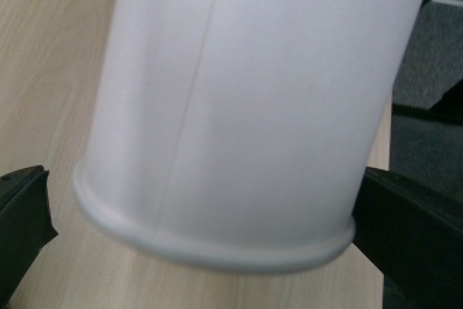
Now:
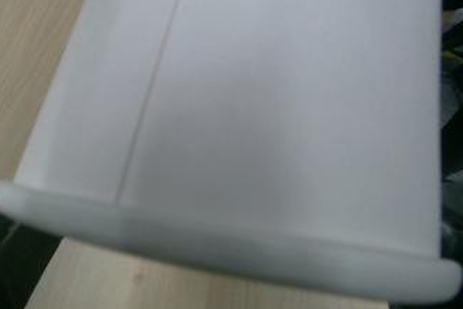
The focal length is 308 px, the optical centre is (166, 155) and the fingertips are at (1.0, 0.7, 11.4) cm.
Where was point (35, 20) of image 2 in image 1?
out of view
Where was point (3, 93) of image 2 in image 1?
[9, 33]
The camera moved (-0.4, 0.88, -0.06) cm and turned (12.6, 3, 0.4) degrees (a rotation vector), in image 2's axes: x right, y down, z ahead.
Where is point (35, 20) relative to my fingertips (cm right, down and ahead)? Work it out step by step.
In image 1: out of view, so can't triangulate
Estimated depth ≈ 29.2 cm
Right of the camera ≈ -12.6 cm
Down from the camera ≈ -13.0 cm
Offset = (right, down, depth) − fingertips = (-12.6, -13.0, 29.2) − (1.0, 0.7, 11.4) = (-13.6, -13.7, 17.8) cm
If I closed now, would that point be between the fingertips? no
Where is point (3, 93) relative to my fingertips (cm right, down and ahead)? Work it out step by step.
In image 1: (9, 33)
Lens distortion: small, but the shift is too small to rely on once the turn is undone
Estimated depth ≈ 24.8 cm
Right of the camera ≈ -13.3 cm
Down from the camera ≈ -5.0 cm
Offset = (right, down, depth) − fingertips = (-13.3, -5.0, 24.8) − (1.0, 0.7, 11.4) = (-14.3, -5.7, 13.4) cm
If I closed now, would that point be between the fingertips? no
